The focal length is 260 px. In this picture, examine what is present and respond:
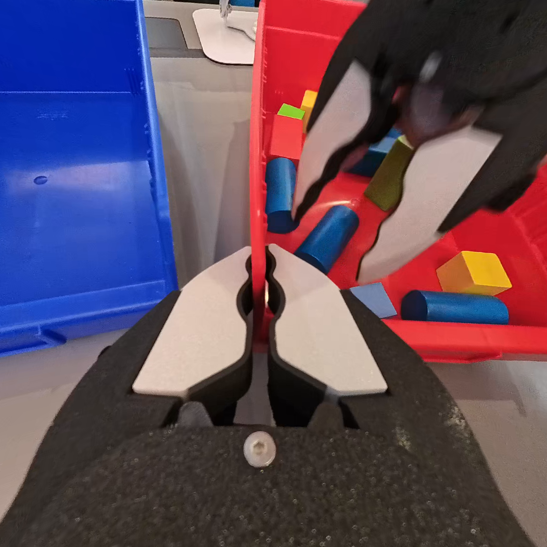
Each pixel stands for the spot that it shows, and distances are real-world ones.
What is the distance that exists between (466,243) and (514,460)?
16.2 cm

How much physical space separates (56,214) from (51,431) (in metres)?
0.207

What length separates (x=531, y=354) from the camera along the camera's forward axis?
0.159 m

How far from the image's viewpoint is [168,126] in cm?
26.9

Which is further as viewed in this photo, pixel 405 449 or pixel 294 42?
pixel 294 42

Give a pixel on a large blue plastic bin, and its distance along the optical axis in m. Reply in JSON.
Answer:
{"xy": [54, 159], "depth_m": 0.222}

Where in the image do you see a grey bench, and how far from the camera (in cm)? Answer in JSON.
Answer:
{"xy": [37, 428], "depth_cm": 13.9}

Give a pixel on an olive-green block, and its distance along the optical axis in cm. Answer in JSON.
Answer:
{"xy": [388, 176], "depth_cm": 23.7}

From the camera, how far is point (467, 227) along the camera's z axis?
9.49 inches

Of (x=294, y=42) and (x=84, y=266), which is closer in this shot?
(x=84, y=266)

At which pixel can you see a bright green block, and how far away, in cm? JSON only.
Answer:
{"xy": [291, 111], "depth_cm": 26.4}

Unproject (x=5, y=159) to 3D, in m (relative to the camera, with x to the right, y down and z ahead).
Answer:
(-0.232, -0.099, 0.213)

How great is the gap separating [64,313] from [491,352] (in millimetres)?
226

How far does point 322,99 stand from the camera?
0.473 feet

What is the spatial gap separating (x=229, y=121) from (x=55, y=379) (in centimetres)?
28.6

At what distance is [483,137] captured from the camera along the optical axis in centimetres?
10.3

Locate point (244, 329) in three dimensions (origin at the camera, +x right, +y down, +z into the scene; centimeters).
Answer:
(-0.9, 1.7, 8.0)

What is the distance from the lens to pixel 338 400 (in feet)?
0.206

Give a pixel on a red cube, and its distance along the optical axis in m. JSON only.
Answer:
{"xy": [286, 139], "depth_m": 0.239}

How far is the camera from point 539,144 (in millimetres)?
94

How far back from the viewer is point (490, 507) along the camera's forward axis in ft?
0.156

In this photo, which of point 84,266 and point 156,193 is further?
point 84,266
